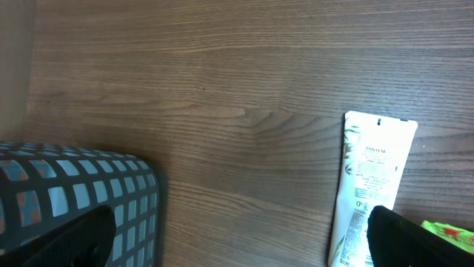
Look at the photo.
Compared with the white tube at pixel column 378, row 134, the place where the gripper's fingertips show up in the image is lower.
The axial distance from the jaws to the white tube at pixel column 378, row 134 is 0.181 m.
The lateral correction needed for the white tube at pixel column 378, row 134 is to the right.
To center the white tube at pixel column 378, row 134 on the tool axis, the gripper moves 0.164 m to the right and 0.051 m down.
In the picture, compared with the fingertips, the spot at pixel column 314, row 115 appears higher.
